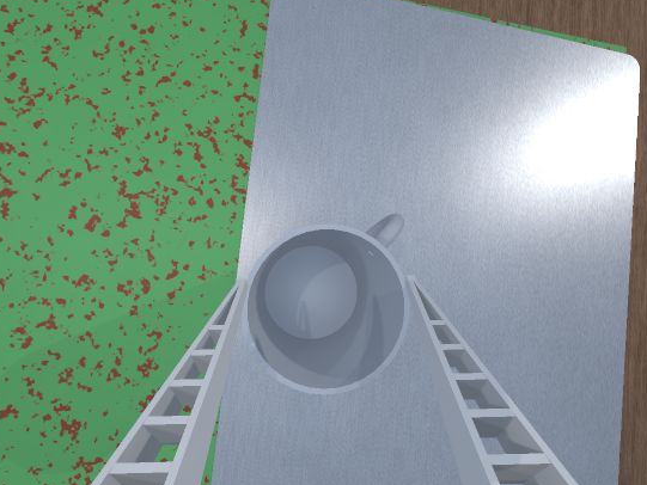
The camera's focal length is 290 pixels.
### I need the actual distance from the mug at (328, 306) to the surface at (432, 250), not the on-screen one. (Unit: inches) No need to be exact. Digits only.
5

### I need to know which is nearer the camera, the mug at (328, 306) or the surface at (303, 350).
surface at (303, 350)

### whats closer to the camera the surface at (606, 134) or the surface at (197, 79)
surface at (197, 79)

### For this image, determine the depth of the surface at (150, 231). (Unit: inches) No need to be exact. Digits only.
10

### How far are the surface at (450, 222) and the surface at (197, 79) from each other, in inches? No need to be exact. Digits only.
11

### Say whether the surface at (432, 250) is located less than 5 inches from the camera that shot this. Reply YES or NO.
NO

### How far away does the surface at (626, 175) sit from the point where this was shot, in inches? No need to be exact. Digits only.
12

